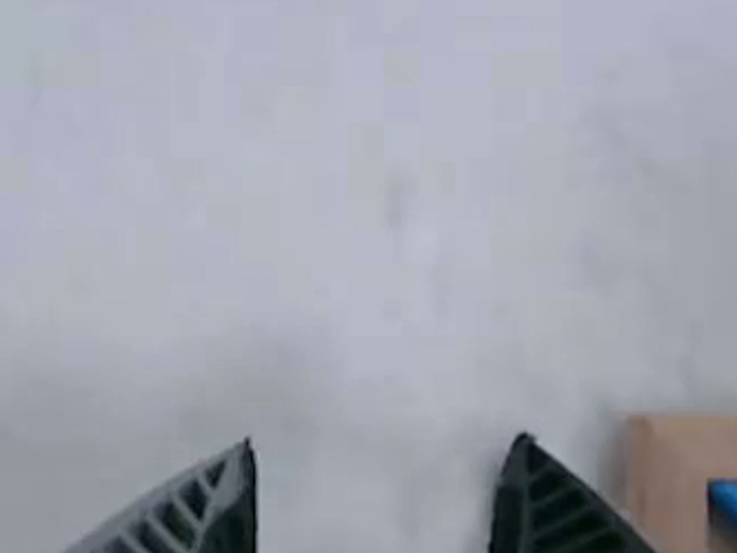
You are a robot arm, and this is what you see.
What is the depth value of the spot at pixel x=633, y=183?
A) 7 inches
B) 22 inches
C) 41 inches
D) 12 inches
A) 7 inches
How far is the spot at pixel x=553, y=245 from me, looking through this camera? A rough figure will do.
7 inches
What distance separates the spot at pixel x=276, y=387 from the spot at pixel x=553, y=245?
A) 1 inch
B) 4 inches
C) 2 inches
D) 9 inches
C) 2 inches
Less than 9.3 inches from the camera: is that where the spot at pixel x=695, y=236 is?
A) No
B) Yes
B) Yes
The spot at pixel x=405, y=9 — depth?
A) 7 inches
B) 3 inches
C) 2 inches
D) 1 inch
A) 7 inches
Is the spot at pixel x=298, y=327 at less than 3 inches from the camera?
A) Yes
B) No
B) No
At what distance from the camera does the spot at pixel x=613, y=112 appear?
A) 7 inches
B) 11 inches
A) 7 inches
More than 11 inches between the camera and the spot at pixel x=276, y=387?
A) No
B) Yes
A) No
